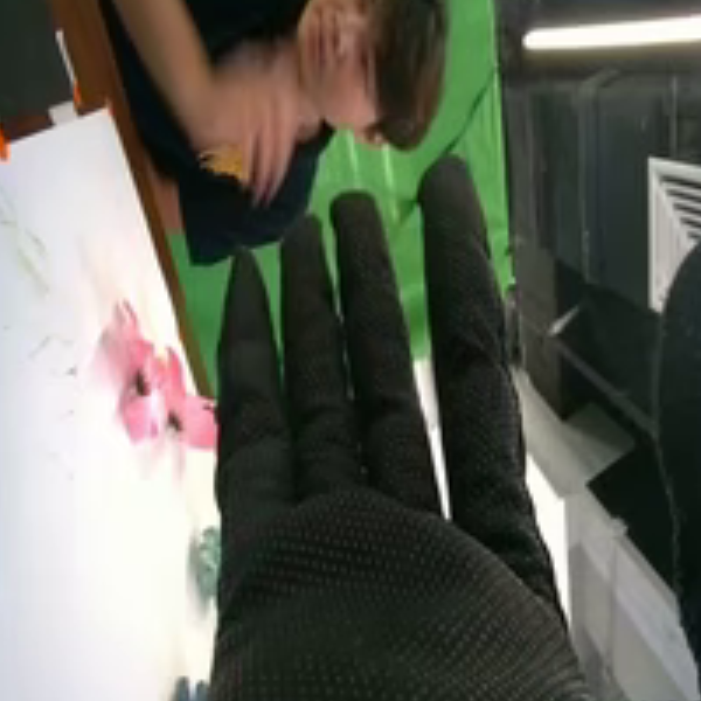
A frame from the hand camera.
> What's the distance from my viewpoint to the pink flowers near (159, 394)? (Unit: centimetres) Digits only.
33.7
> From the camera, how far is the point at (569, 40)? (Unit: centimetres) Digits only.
206.1
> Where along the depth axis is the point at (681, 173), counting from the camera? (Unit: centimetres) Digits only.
183.8
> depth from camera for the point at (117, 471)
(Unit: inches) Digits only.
11.3
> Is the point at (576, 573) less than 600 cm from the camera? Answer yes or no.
Yes.
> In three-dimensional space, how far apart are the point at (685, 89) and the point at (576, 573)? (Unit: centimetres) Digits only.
220.6
